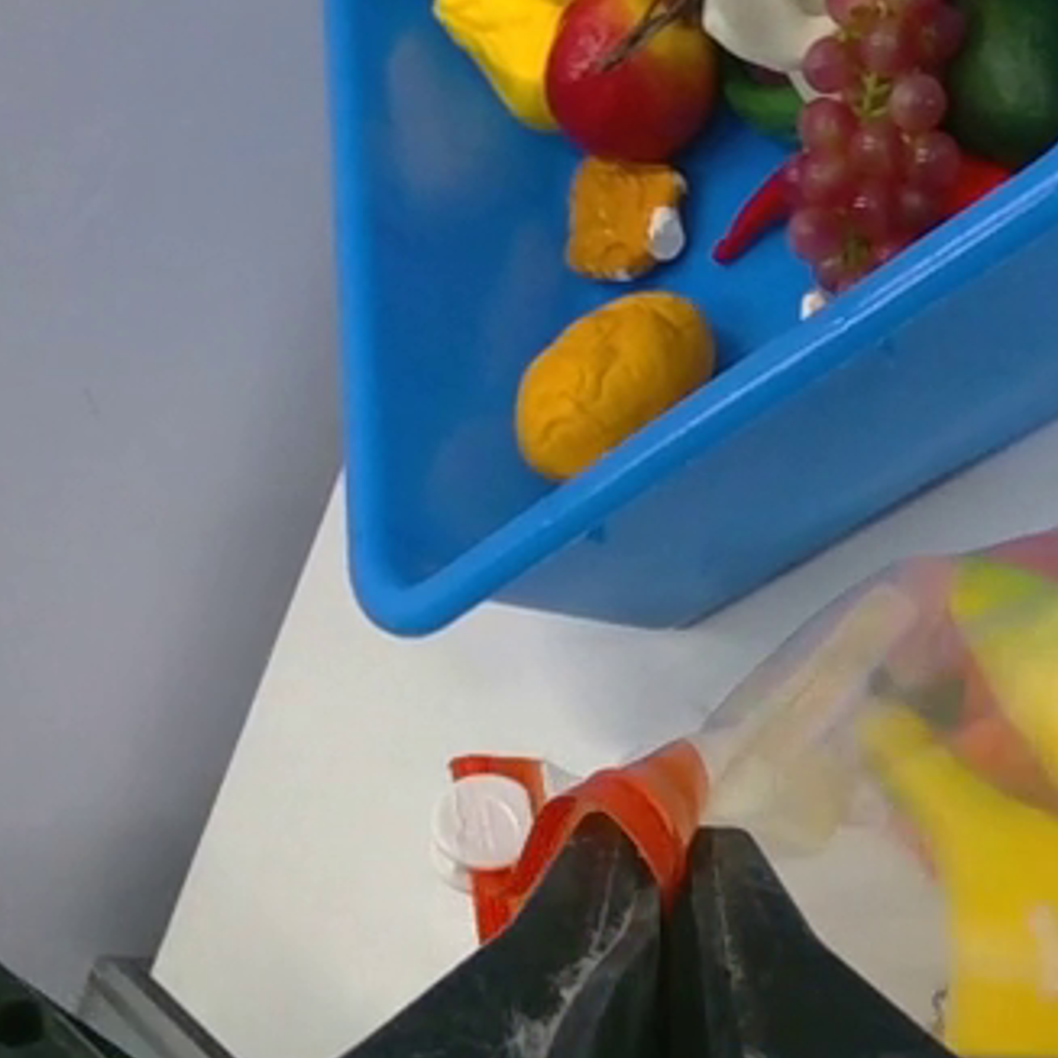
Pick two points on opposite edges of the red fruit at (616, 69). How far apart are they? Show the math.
Physical span ~ 7.0 cm
Edges: (548, 69), (713, 69)
Span in pixels = 713 - 548 = 165 px
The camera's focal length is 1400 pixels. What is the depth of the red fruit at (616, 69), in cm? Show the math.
Distance = focal length * physical span / span in pixels = 1400 * 7.0 / 165 = 59.4 cm
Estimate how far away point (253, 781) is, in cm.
73.8
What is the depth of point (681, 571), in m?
0.491
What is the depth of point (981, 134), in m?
0.453
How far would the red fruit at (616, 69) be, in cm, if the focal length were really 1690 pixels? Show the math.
Distance = focal length * physical span / span in pixels = 1690 * 7.0 / 165 = 71.7 cm
